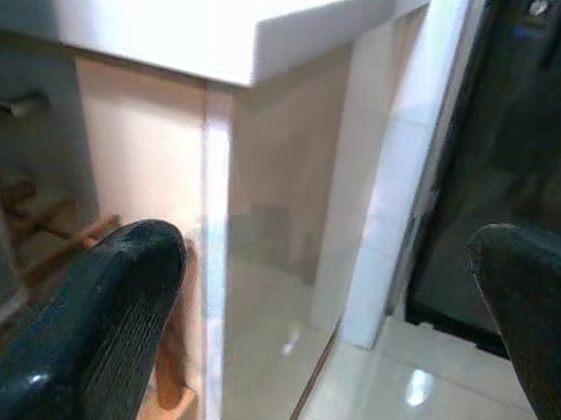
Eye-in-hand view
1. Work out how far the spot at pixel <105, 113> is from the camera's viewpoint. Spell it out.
thirty-four centimetres
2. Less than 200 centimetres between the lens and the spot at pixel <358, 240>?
yes
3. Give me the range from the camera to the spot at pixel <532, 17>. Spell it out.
eighty-two centimetres
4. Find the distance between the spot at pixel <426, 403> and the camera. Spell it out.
ninety-eight centimetres
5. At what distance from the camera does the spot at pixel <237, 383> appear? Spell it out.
fifty centimetres
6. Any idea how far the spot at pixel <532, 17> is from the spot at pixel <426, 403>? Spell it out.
seventy-eight centimetres
